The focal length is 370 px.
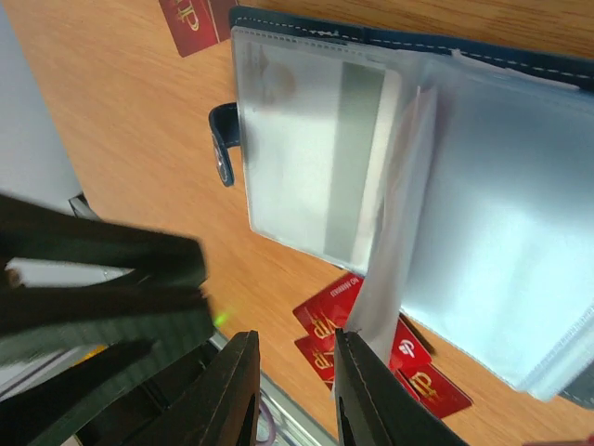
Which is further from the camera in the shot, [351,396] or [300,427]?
[300,427]

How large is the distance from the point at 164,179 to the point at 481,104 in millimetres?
235

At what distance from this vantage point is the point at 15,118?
0.444 m

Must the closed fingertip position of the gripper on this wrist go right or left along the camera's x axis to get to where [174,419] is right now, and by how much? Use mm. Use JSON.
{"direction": "left", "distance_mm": 19}

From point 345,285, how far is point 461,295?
7.0cm

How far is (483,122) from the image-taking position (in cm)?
9.1

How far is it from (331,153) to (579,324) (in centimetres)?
8.8

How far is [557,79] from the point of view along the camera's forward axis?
0.082 metres

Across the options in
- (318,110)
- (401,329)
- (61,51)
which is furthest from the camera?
(61,51)

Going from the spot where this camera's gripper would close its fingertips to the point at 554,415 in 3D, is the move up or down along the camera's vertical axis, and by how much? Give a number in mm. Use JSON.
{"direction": "down", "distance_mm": 39}

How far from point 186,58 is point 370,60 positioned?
0.115m

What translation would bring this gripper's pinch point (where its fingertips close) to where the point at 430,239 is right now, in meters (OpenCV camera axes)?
(0.044, -0.028, 0.024)

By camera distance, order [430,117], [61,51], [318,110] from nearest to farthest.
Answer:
[430,117]
[318,110]
[61,51]

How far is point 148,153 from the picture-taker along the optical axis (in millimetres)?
271

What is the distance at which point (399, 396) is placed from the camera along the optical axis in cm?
6.1

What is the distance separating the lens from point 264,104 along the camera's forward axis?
128mm

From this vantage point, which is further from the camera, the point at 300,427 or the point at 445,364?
the point at 300,427

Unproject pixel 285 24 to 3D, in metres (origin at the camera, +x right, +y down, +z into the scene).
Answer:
(-0.003, -0.064, 0.118)

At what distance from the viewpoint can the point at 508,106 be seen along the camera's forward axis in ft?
0.283

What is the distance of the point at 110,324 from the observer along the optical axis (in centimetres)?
7.8

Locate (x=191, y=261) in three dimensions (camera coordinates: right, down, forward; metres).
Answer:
(-0.030, 0.012, 0.107)

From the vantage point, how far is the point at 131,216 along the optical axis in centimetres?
38.5

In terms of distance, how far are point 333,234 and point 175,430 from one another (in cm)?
10.9

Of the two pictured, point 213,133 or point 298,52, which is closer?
point 298,52

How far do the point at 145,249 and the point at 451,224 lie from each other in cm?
9.0

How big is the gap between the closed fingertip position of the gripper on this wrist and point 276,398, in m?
0.290

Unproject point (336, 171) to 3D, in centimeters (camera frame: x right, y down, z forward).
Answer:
(1.5, -1.8, 13.2)
